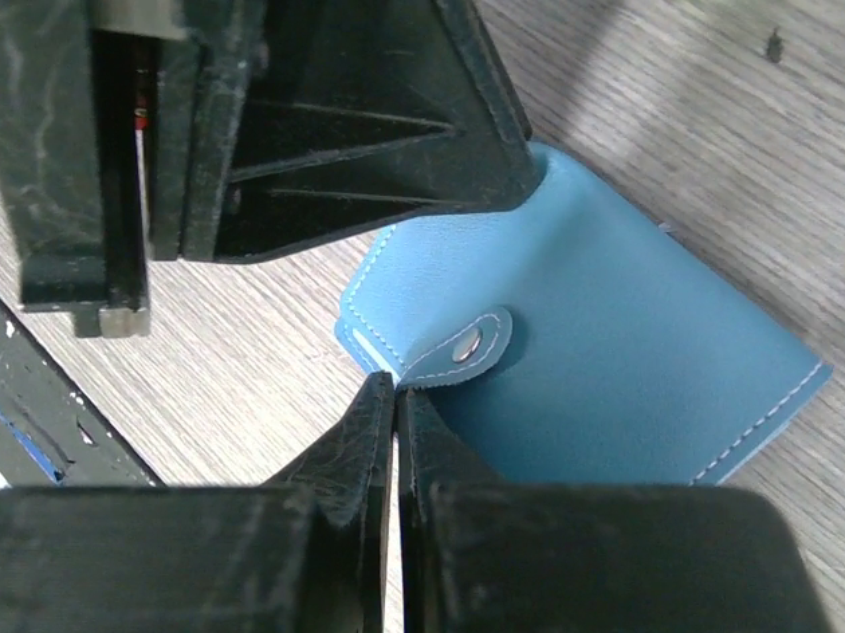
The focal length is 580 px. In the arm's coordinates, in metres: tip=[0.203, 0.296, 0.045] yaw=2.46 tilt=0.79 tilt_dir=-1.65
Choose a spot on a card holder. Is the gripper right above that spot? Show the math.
Card holder: pixel (653, 376)
Spot straight below the gripper: (449, 356)
Error right in the image: about 0.061 m
Error up in the image: about 0.012 m (measured parallel to the ground, though from here the point appears below the landing spot)
Image right, in the arm's axes = (cos(yaw), sin(yaw)) = (cos(2.46), sin(2.46)) = (-0.777, 0.630)
Image up, in the arm's axes = (-sin(yaw), cos(yaw)) = (-0.630, -0.777)
Move = error right * image right + error up * image up = 0.061 * (-0.777, 0.630) + 0.012 * (-0.630, -0.777) = (-0.055, 0.029) m
New position = tip + move = (0.203, 0.296) + (-0.055, 0.029) = (0.148, 0.325) m
Length of the move = sqrt((-0.055)^2 + 0.029^2) = 0.062 m
Lined up (within 0.02 m)? 0.062 >= 0.02, so no
